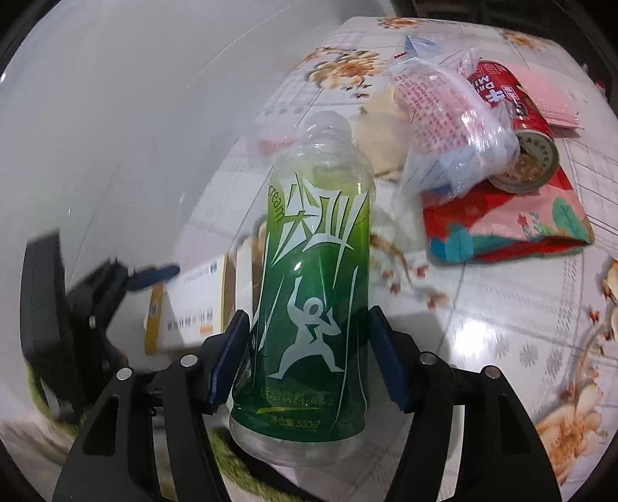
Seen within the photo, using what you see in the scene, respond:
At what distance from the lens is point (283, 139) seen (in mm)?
256

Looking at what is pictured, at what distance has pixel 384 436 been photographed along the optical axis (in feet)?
0.36

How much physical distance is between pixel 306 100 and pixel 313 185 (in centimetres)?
23.4

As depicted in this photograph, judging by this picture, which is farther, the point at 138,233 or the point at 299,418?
the point at 138,233

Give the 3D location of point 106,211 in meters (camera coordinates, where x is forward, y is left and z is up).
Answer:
(0.210, 0.245, 0.054)

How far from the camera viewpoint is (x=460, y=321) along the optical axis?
0.380 feet

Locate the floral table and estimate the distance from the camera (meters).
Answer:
(502, 309), 0.104 meters

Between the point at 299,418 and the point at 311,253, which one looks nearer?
the point at 299,418

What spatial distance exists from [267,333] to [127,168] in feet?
0.90

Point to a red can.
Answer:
[518, 131]

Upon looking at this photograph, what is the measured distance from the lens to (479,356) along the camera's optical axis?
0.335ft

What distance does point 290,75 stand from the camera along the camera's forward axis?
320mm

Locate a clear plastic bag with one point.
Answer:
(443, 115)

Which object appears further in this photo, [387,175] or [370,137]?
[370,137]

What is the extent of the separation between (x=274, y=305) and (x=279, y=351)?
20 millimetres

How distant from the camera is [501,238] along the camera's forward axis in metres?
0.10

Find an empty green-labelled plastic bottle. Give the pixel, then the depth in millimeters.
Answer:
[313, 293], 98 millimeters

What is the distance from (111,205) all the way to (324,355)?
0.29m

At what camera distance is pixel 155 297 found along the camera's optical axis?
0.20 m

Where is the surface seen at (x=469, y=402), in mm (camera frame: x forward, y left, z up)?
(58, -59, -54)

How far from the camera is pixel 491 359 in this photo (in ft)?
0.32
